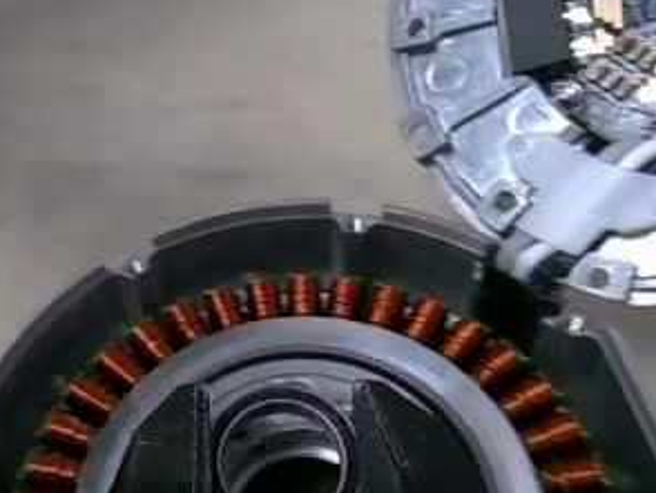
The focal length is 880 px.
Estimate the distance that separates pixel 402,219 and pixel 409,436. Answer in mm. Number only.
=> 42
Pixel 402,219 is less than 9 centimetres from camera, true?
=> No
